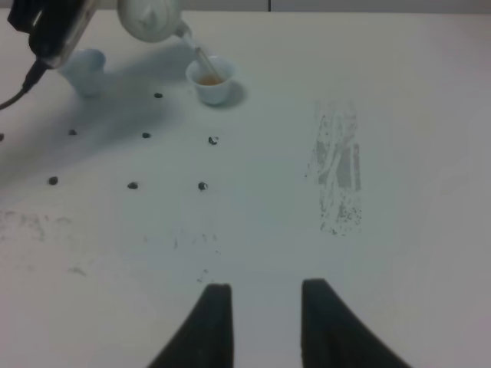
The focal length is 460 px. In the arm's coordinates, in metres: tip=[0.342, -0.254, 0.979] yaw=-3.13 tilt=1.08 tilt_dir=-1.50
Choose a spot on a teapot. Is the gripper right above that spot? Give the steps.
Teapot: at (149, 19)
Where the gripper would land: below the image
Gap right in the image ≈ -0.116 m
Gap up in the image ≈ 0.392 m
Image right, in the arm's axes = (cos(yaw), sin(yaw)) = (cos(-3.13), sin(-3.13)) = (-1.000, -0.012)
Image up, in the arm's axes = (-sin(yaw), cos(yaw)) = (0.012, -1.000)
Move = gap right × image right + gap up × image up = -0.116 × (-1.000, -0.012) + 0.392 × (0.012, -1.000) = (0.121, -0.391) m
Target = tip + move = (0.342, -0.254) + (0.121, -0.391) = (0.463, -0.645) m
Distance to move = √(0.121² + (-0.391)²) = 0.409 m
Lined up (within 0.02 m)? 0.409 ≥ 0.02, so no
